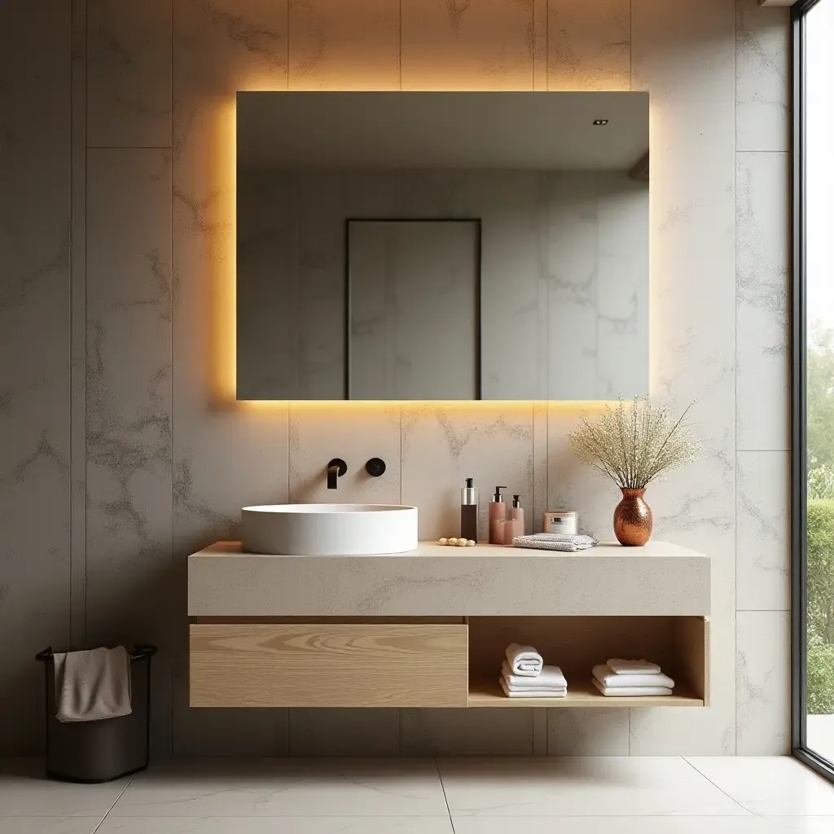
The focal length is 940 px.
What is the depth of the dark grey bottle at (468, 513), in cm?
310.7
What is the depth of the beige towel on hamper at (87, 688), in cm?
286.7
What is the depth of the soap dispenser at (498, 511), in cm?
309.0
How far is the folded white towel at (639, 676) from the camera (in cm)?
286.5
